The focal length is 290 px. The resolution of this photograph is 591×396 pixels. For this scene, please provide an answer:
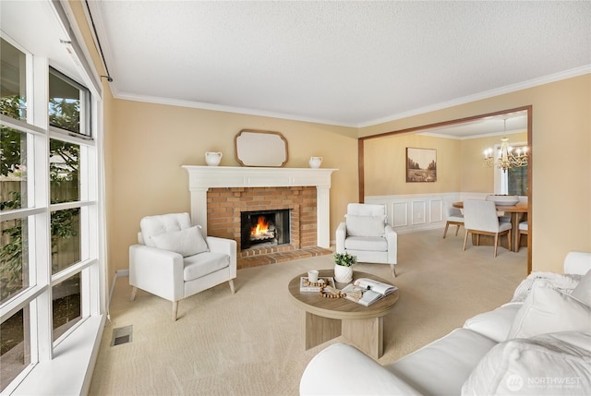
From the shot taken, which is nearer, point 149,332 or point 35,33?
point 35,33

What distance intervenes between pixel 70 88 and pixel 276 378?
7.82ft

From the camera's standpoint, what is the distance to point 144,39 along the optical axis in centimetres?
224

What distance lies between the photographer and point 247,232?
14.9ft

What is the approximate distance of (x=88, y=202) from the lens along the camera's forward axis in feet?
7.18

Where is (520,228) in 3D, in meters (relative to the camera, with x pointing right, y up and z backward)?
(3.76, -0.51, -4.77)

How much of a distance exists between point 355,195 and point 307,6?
4019 mm

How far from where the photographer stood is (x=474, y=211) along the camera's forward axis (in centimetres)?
475

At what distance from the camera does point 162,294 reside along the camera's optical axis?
248 centimetres

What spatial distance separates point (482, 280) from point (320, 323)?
2.44 meters

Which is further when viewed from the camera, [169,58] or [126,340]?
[169,58]

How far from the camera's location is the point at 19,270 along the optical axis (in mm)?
1439

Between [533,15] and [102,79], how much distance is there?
11.5 feet

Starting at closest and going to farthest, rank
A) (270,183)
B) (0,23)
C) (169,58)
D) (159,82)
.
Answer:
1. (0,23)
2. (169,58)
3. (159,82)
4. (270,183)

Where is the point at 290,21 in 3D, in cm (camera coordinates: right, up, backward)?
(-4, 125, -202)

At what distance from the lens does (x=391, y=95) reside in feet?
12.3

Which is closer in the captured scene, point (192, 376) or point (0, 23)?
point (0, 23)

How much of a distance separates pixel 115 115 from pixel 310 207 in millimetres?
3082

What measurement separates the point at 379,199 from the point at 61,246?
5.29 m

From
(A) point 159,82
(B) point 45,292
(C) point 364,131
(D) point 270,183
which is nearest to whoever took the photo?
(B) point 45,292

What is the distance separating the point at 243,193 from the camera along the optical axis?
4352 mm

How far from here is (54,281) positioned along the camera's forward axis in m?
1.72

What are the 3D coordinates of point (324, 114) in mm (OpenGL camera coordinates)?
(479, 1383, -4691)
